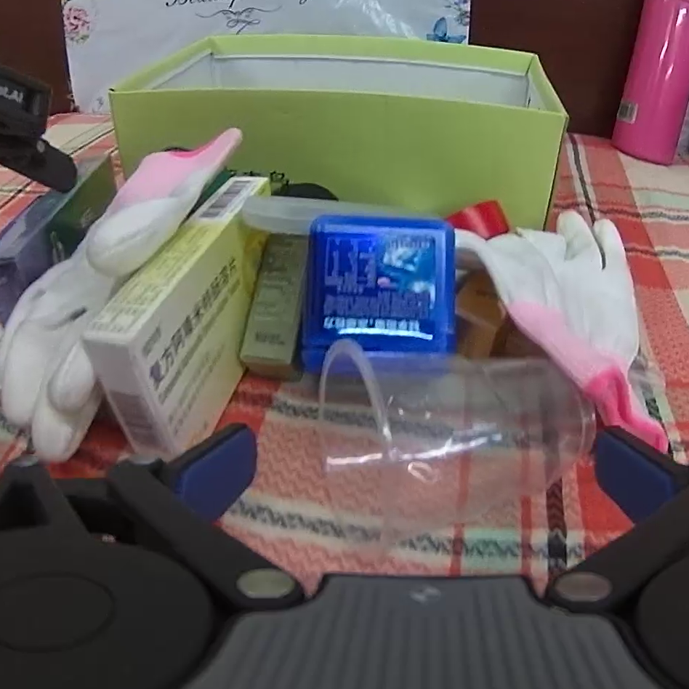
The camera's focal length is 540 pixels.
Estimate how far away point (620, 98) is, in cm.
50.6
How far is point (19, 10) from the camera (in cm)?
48.2
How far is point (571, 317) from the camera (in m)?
0.235
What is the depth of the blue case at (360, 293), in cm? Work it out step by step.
Actual span ~ 5.3 cm
Endpoints: (307, 293), (454, 293)
Apparent span = 454 - 307 = 147 px
Depth = focal length * actual span / apparent span = 540 * 5.3 / 147 = 19.5 cm
